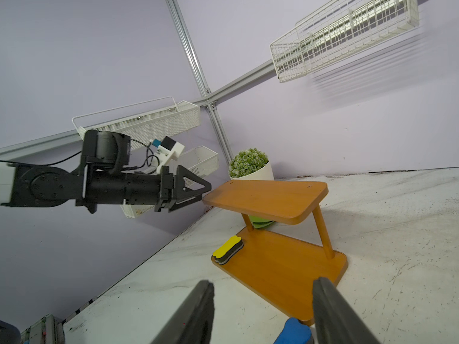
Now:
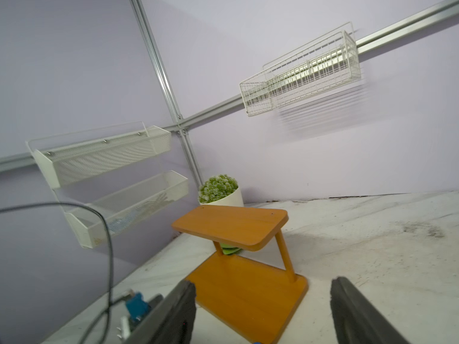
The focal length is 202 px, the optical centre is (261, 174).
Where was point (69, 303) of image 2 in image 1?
[119, 265]
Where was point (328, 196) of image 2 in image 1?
[368, 170]
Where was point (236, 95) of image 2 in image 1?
[266, 62]
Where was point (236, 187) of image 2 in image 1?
[266, 161]
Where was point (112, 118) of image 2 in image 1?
[144, 94]
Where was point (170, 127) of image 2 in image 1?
[199, 102]
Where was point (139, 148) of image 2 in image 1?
[170, 123]
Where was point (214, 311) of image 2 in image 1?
[248, 283]
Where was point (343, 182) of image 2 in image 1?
[386, 154]
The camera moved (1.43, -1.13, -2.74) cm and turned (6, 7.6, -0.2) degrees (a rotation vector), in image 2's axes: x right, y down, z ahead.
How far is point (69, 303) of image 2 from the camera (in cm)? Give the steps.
Same point in image 1: (119, 265)
Lens distortion: small, but non-square pixels can throw off triangulation
Depth by eye ≈ 58.1 cm
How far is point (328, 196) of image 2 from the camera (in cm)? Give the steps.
Same point in image 1: (368, 170)
Lens distortion: small
Corrected for the turn = (368, 170) rotated by (-6, -7.6, 0.2) degrees = (336, 191)
Parallax in x = 336 - 328 = 8 px, too small to triangulate
Depth by eye ≈ 67.2 cm
